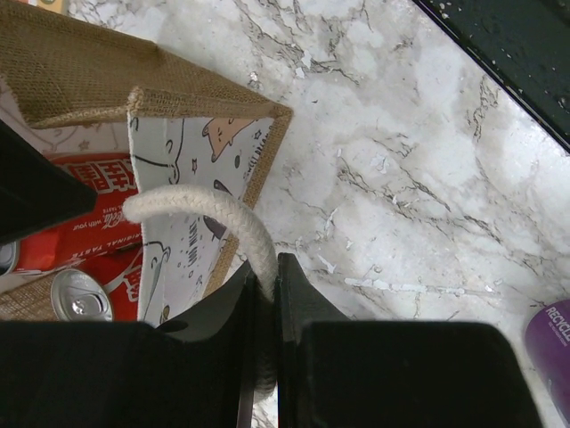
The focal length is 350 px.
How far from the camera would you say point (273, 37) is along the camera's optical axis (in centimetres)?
26.4

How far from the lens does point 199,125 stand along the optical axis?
0.183 meters

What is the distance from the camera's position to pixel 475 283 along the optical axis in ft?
0.845

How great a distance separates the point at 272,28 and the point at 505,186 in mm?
204

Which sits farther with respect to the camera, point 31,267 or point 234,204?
point 31,267

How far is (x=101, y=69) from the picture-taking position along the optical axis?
0.208m

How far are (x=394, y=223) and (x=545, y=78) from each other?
5.19 inches

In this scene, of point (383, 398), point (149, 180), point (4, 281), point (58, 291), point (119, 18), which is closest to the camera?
point (383, 398)

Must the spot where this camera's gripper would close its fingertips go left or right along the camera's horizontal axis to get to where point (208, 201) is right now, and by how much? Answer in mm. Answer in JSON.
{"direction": "left", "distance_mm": 20}

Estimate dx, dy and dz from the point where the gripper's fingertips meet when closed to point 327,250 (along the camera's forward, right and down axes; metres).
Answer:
(0.141, 0.039, 0.007)

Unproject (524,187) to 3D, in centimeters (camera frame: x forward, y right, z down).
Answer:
(23.3, 15.9, -2.1)

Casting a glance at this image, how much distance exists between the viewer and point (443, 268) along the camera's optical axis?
0.263 meters

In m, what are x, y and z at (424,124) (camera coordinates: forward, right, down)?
(0.245, 0.096, -0.066)

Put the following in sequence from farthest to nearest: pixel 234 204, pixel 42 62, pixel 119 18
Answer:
1. pixel 119 18
2. pixel 42 62
3. pixel 234 204

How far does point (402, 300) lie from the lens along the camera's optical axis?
0.278m

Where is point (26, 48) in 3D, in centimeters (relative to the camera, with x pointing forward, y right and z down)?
(17.5, -13.2, -8.6)

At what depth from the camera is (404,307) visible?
0.915 ft

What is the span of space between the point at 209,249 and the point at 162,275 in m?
0.060

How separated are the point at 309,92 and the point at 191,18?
0.388ft

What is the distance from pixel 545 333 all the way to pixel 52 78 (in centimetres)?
32.2

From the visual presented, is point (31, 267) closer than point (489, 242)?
Yes

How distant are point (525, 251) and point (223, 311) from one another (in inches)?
9.46

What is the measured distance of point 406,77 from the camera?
0.241m

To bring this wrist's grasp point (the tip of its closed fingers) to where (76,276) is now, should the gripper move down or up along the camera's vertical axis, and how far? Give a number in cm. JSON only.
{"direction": "down", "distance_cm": 2.0}

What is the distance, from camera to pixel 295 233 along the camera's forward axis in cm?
29.6

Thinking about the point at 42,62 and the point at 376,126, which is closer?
the point at 42,62

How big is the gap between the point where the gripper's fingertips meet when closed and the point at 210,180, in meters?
0.088
